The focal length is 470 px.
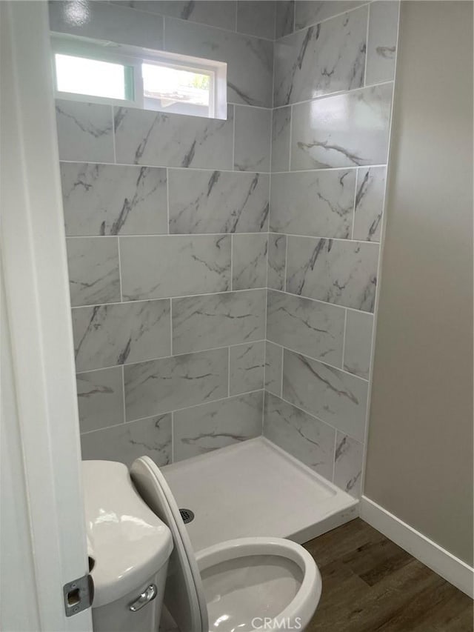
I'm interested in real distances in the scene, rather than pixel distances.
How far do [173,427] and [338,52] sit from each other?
1901 mm

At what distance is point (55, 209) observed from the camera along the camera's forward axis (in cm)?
50

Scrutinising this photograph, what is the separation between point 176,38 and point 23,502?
208cm

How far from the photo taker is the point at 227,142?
7.48ft

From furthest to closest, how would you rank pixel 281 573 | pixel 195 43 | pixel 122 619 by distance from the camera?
pixel 195 43 > pixel 281 573 > pixel 122 619

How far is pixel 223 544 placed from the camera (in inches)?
57.7

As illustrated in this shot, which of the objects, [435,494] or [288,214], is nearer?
[435,494]

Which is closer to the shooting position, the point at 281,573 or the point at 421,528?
the point at 281,573

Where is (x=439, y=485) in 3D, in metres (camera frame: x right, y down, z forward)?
(0.78, 0.66, 1.83)

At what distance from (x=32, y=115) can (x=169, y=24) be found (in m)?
1.89

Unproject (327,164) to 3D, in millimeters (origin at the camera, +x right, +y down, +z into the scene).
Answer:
(406, -677, 2127)

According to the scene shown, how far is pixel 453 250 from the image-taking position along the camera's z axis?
166 centimetres

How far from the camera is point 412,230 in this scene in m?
1.80

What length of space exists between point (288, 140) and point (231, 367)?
1.20m

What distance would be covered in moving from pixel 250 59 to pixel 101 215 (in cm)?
105

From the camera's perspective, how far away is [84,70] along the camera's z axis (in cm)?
202

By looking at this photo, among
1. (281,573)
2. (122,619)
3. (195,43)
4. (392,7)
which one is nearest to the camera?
(122,619)

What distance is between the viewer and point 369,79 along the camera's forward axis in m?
1.89

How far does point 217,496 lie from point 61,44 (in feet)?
6.90

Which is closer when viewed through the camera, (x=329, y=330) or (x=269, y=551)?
(x=269, y=551)

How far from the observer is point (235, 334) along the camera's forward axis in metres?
2.54

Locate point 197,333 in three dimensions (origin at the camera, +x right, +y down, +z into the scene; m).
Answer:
(-0.20, 0.09, 2.41)

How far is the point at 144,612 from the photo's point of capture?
1.06m
